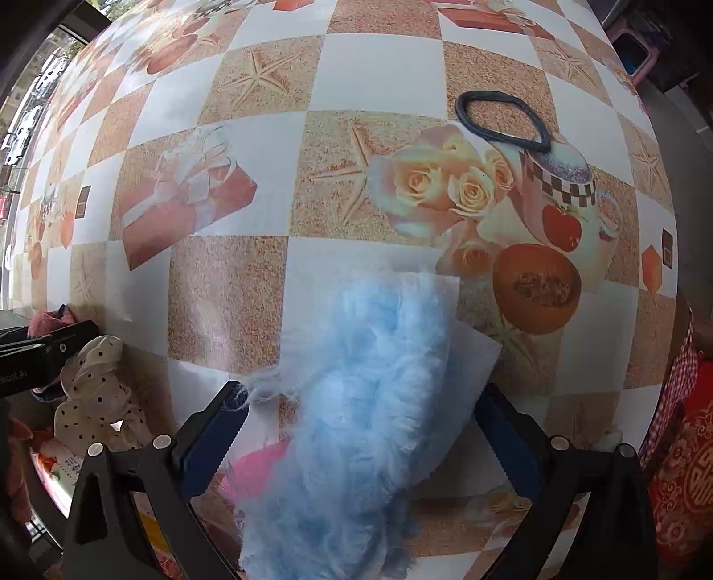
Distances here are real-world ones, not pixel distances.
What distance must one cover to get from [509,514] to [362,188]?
20.1cm

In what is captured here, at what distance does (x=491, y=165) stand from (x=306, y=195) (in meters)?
0.084

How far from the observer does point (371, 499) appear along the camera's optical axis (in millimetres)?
77

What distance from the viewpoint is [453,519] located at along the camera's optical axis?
0.117 meters

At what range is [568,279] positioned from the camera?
103 millimetres

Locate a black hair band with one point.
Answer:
(504, 116)

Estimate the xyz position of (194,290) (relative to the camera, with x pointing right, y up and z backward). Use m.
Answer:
(-0.078, 0.007, -0.114)

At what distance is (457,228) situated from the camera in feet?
0.346

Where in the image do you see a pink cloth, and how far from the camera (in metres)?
[254,469], 0.111 metres

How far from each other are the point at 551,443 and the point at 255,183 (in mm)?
151

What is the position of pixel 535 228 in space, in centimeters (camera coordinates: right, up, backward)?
(8.0, 3.5, -10.3)

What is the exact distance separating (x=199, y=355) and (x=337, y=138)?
11.9 cm

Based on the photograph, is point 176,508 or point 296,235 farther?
point 296,235

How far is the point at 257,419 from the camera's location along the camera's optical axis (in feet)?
0.382

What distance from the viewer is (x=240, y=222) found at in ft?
0.362

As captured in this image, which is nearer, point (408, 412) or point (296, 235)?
point (408, 412)

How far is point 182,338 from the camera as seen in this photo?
116mm

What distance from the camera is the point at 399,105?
0.102m
